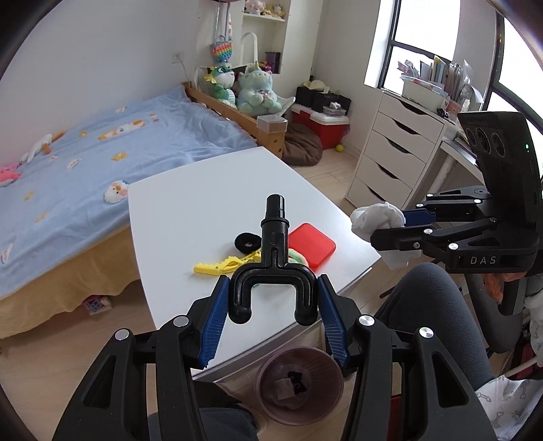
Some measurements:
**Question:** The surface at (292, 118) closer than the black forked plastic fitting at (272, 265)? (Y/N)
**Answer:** N

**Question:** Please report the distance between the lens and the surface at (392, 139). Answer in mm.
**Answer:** 797

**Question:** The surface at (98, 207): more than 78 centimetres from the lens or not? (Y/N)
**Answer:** N

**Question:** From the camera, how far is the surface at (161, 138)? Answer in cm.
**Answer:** 69.3

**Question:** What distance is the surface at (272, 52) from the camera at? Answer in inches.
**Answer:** 46.7

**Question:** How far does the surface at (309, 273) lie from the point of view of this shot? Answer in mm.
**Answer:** 117

